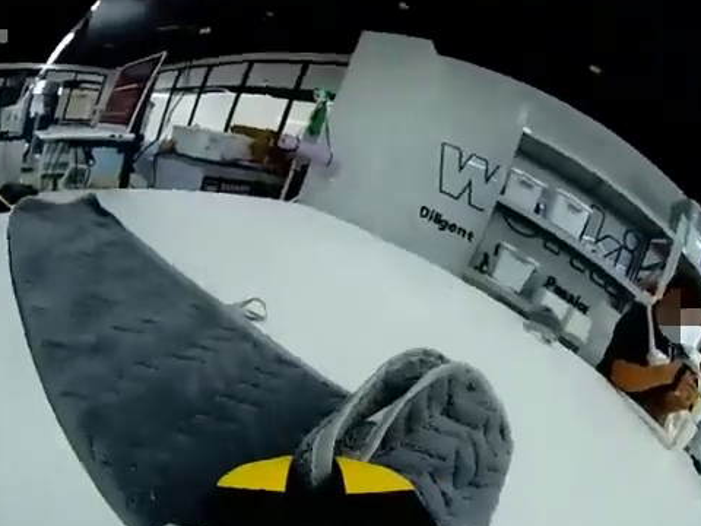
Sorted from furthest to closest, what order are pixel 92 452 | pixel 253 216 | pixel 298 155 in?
pixel 298 155 > pixel 253 216 > pixel 92 452

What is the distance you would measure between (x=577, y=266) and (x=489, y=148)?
4.134 ft

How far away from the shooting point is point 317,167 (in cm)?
280.1

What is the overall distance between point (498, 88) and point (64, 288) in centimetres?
314.8

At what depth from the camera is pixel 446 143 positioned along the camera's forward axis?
100.07 inches

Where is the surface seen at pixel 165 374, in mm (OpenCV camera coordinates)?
(-114, 67, 157)

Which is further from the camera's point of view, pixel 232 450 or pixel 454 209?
pixel 454 209

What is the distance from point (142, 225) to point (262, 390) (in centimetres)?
37.0

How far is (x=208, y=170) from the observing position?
2015 mm

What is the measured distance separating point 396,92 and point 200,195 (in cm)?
244.2

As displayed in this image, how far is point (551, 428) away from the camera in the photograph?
0.954ft

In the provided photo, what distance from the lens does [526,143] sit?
1.951 meters

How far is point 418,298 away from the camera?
572mm

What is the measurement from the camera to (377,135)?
2.644 meters

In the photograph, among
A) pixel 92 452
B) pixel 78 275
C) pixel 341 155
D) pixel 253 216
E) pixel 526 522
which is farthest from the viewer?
pixel 341 155

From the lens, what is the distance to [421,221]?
2.695 m

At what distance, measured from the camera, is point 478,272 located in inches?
79.53

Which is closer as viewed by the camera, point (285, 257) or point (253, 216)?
point (285, 257)

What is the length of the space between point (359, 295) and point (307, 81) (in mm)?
3878

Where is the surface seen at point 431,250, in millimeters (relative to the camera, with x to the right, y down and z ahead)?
(720, -123, 2683)

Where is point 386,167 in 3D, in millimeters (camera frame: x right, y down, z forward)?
(332, -865, 2677)

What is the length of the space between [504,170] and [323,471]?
2.158 m

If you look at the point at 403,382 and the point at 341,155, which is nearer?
the point at 403,382
